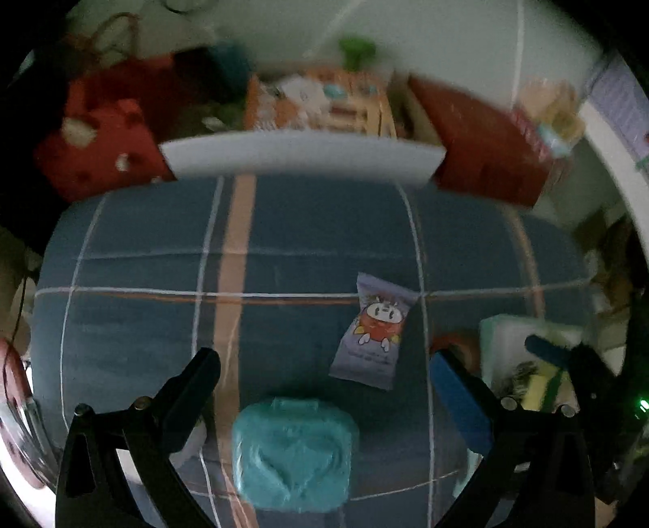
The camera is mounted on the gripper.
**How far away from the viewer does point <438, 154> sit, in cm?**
Somewhere near 30.4 cm.

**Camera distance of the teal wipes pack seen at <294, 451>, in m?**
That's 0.127 m.

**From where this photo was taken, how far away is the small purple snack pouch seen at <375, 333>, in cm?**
About 22.1 cm from the camera.

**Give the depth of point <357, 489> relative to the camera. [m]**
The depth is 0.185 m.

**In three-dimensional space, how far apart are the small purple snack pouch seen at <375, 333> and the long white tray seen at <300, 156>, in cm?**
That's roughly 23.8 cm.

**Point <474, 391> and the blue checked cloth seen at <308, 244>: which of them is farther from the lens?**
That's the blue checked cloth seen at <308, 244>.

